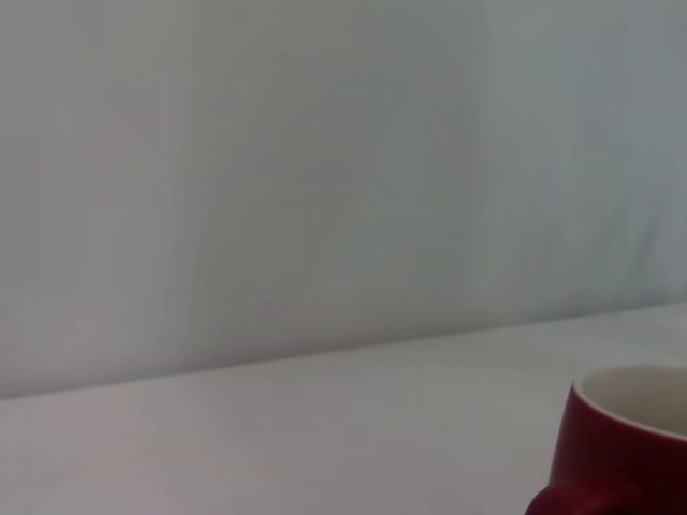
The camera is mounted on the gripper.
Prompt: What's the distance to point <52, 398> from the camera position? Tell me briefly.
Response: Somewhere near 47.0 centimeters.

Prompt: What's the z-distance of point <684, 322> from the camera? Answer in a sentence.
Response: It's about 66.6 centimeters away.

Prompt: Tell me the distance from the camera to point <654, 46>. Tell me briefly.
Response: 64.3 centimeters, roughly.

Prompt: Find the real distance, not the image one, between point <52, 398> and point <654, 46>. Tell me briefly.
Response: Best guess: 62.1 centimeters.

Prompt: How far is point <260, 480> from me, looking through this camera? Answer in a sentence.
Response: I'd say 37.0 centimeters.

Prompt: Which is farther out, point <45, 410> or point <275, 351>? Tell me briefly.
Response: Farther: point <275, 351>

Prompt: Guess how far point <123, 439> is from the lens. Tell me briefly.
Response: 41.4 centimeters, roughly.

